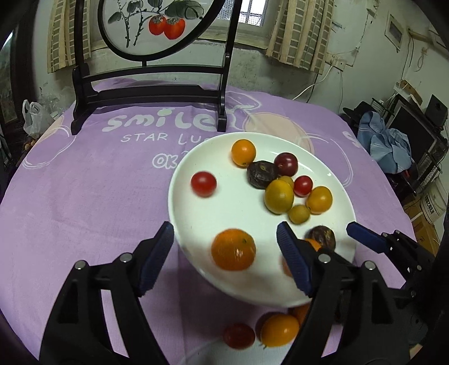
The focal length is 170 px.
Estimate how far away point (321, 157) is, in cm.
31.3
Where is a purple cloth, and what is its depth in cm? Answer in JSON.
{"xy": [86, 195], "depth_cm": 18.2}
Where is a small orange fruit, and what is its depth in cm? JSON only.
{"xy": [244, 150], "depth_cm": 24.4}
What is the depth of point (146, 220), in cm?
18.3
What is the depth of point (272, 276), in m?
0.158
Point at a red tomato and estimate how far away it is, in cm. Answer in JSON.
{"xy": [203, 183], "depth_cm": 19.6}
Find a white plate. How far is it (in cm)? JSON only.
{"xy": [236, 204], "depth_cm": 21.7}
